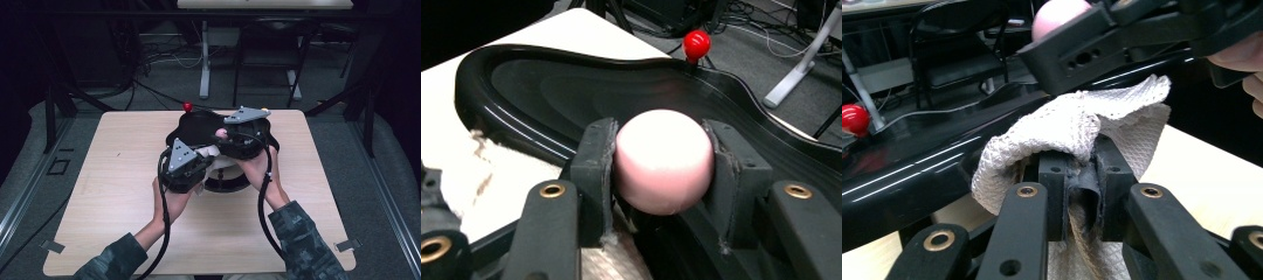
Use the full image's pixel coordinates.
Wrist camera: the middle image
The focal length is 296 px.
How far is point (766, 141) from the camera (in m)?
0.28
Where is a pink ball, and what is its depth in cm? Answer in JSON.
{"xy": [664, 143], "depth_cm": 8.2}
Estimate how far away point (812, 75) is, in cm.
160.7
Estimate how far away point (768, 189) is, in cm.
7.2
